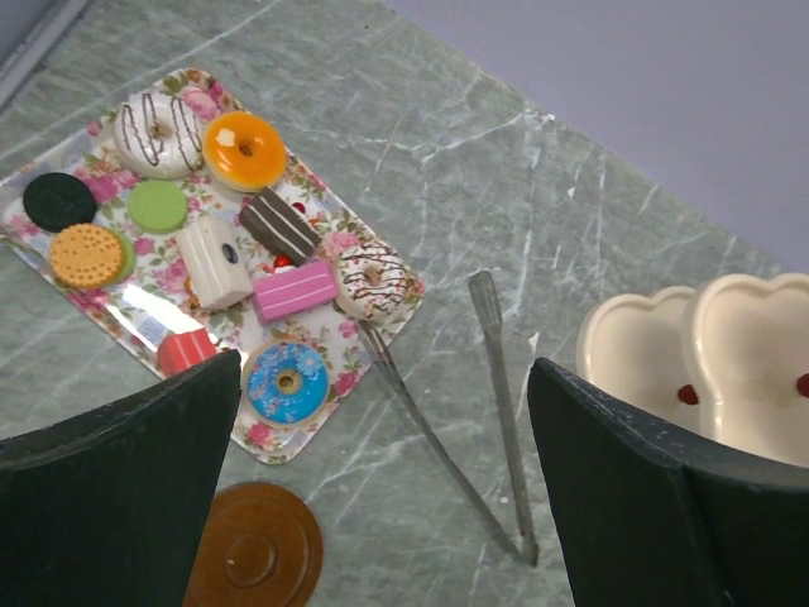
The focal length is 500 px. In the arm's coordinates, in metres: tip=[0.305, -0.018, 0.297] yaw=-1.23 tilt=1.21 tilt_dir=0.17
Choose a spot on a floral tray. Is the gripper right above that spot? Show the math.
Floral tray: pixel (144, 309)
Where the gripper would land: (259, 416)
Gap right in the picture ~ -0.091 m
Gap up in the picture ~ 0.079 m
Picture right, in the arm's axes = (cos(yaw), sin(yaw)) = (cos(-1.23), sin(-1.23)) = (0.334, -0.942)
Picture up, in the arm's axes = (-sin(yaw), cos(yaw)) = (0.942, 0.334)
Move = gap right * picture right + gap up * picture up = -0.091 * (0.334, -0.942) + 0.079 * (0.942, 0.334) = (0.044, 0.112) m
New position = tip + move = (0.305, -0.018) + (0.044, 0.112) = (0.349, 0.094) m
Distance to move = sqrt(0.044**2 + 0.112**2) = 0.120 m
Lined up (within 0.02 m)? 0.120 >= 0.02, so no
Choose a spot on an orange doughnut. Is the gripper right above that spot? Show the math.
Orange doughnut: pixel (243, 148)
Where the gripper would land: (259, 416)
Gap right in the picture ~ -0.035 m
Gap up in the picture ~ 0.222 m
Picture right, in the arm's axes = (cos(yaw), sin(yaw)) = (cos(-1.23), sin(-1.23)) = (0.334, -0.942)
Picture up, in the arm's axes = (-sin(yaw), cos(yaw)) = (0.942, 0.334)
Move = gap right * picture right + gap up * picture up = -0.035 * (0.334, -0.942) + 0.222 * (0.942, 0.334) = (0.197, 0.107) m
New position = tip + move = (0.305, -0.018) + (0.197, 0.107) = (0.502, 0.089) m
Distance to move = sqrt(0.197**2 + 0.107**2) = 0.224 m
Lined up (within 0.02 m)? 0.224 >= 0.02, so no
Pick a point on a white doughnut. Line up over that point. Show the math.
White doughnut: pixel (156, 129)
Where the gripper would land: (259, 416)
Gap right in the picture ~ -0.101 m
Gap up in the picture ~ 0.217 m
Picture right, in the arm's axes = (cos(yaw), sin(yaw)) = (cos(-1.23), sin(-1.23)) = (0.334, -0.942)
Picture up, in the arm's axes = (-sin(yaw), cos(yaw)) = (0.942, 0.334)
Move = gap right * picture right + gap up * picture up = -0.101 * (0.334, -0.942) + 0.217 * (0.942, 0.334) = (0.171, 0.168) m
New position = tip + move = (0.305, -0.018) + (0.171, 0.168) = (0.476, 0.150) m
Distance to move = sqrt(0.171**2 + 0.168**2) = 0.240 m
Lined up before moving (within 0.02 m)? 0.240 >= 0.02, so no
